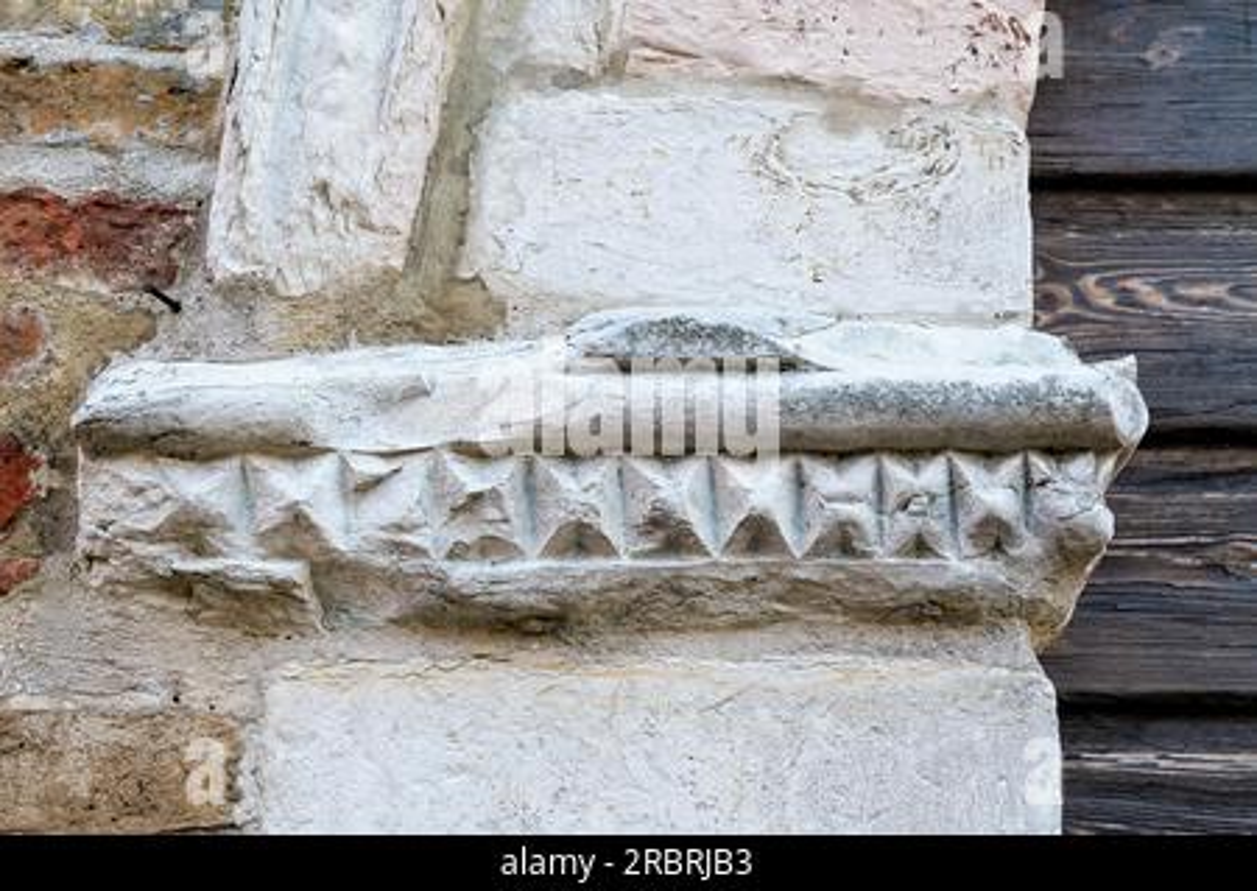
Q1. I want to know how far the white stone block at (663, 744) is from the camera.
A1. Around 5.3 ft.

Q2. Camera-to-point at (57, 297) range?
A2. Roughly 5.7 ft from the viewpoint.

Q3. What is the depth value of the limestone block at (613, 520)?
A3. It's 5.3 ft away.

